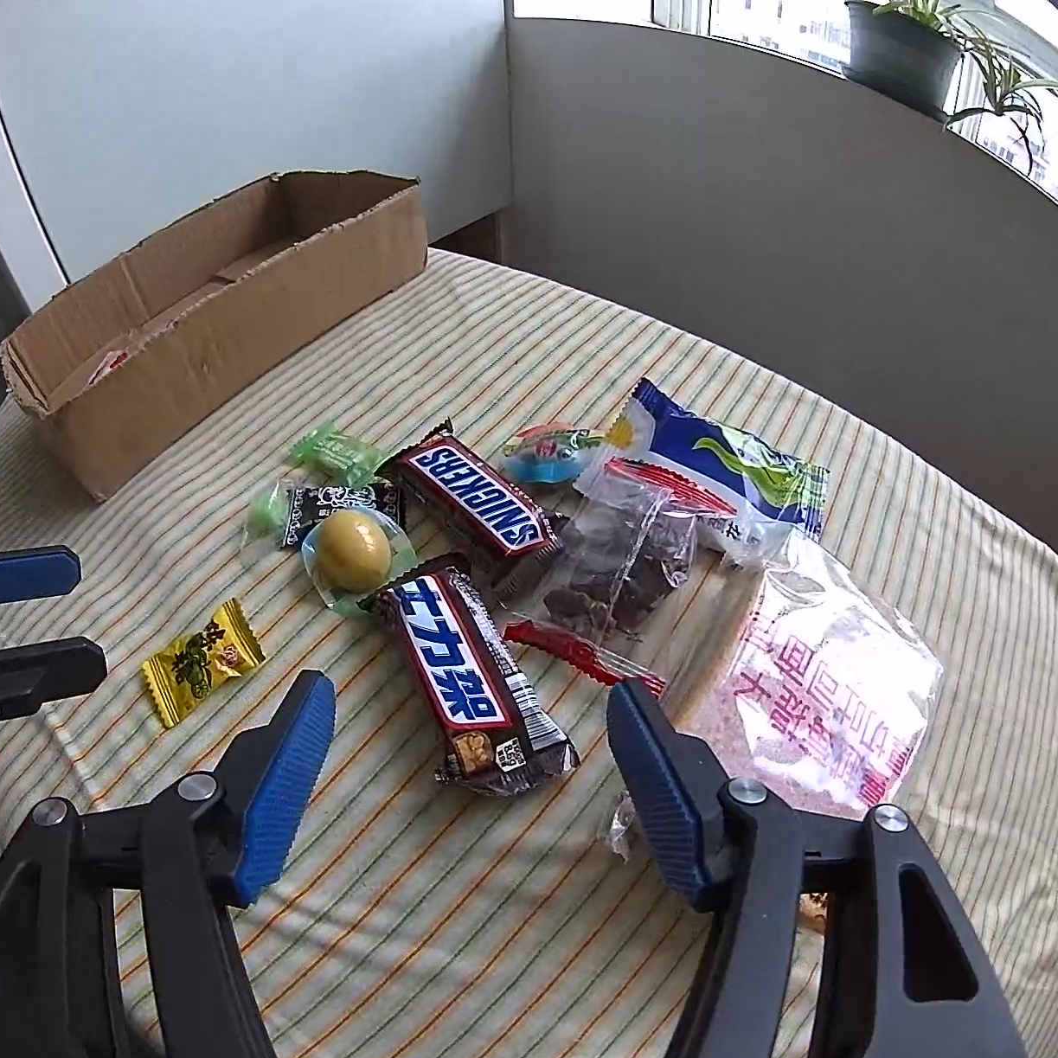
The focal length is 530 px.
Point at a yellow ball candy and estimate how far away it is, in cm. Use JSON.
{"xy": [349, 544], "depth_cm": 18.0}
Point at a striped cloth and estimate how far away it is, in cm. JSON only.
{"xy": [451, 954], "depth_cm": 11.8}
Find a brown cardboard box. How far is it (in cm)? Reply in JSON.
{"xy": [182, 322], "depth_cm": 19.8}
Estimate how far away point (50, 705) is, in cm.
16.1
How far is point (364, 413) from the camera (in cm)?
24.3
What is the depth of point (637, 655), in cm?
16.7
